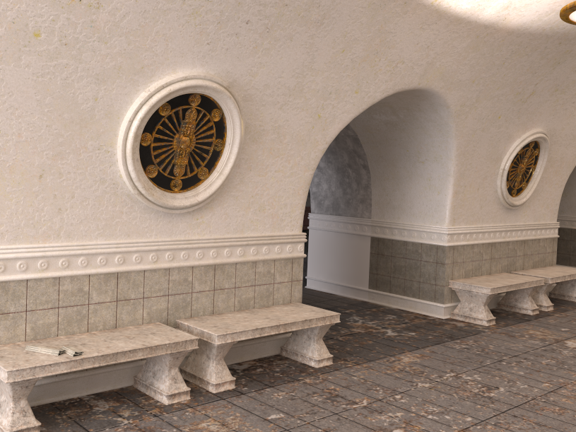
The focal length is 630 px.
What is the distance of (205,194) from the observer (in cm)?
555

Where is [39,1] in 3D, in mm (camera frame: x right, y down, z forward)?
(-1623, -1397, 3980)

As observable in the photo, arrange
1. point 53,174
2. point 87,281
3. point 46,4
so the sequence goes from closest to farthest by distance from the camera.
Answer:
1. point 46,4
2. point 53,174
3. point 87,281

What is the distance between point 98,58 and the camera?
4.48 meters

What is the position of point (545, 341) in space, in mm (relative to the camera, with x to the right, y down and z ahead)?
(3007, 1469, 7532)

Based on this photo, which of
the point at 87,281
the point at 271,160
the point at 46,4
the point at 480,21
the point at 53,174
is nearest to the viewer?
the point at 46,4

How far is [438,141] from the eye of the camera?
26.8 feet

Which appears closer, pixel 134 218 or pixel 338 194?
pixel 134 218

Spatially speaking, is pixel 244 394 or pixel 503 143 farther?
pixel 503 143

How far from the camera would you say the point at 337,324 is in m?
7.87

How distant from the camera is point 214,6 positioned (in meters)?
4.73

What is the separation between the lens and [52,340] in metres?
4.71

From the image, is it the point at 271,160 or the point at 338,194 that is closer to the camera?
the point at 271,160

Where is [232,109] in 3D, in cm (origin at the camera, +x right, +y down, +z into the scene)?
(-49, -93, 540)

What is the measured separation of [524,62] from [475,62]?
90 centimetres

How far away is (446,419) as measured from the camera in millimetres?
4924

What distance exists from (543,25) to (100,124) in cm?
507

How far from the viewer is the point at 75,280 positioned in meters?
4.89

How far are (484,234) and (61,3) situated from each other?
6848 mm

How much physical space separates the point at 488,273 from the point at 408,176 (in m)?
1.90

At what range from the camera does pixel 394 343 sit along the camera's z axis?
7088mm

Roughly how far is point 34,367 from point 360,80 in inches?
158

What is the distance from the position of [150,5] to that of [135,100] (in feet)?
2.51
